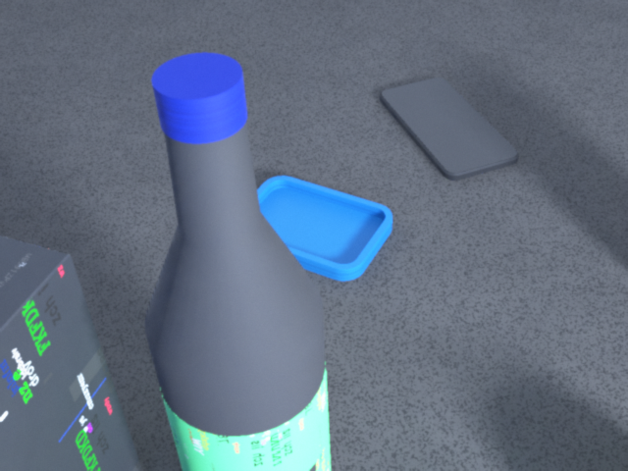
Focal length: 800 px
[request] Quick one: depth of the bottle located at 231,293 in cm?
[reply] 30.0cm.
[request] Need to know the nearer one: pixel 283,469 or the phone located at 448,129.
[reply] Pixel 283,469.
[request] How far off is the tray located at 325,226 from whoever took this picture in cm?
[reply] 65.7cm.
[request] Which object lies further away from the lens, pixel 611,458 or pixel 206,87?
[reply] Pixel 611,458.
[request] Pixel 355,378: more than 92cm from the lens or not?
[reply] Nope.
